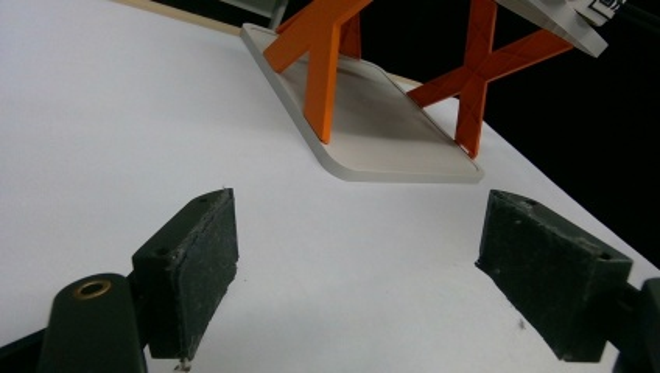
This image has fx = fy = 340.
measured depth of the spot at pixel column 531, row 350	9 inches.
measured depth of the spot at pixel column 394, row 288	8 inches.
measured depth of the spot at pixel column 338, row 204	10 inches.
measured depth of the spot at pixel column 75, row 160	7 inches.
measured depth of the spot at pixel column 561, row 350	3 inches.
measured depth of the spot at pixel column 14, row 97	7 inches.
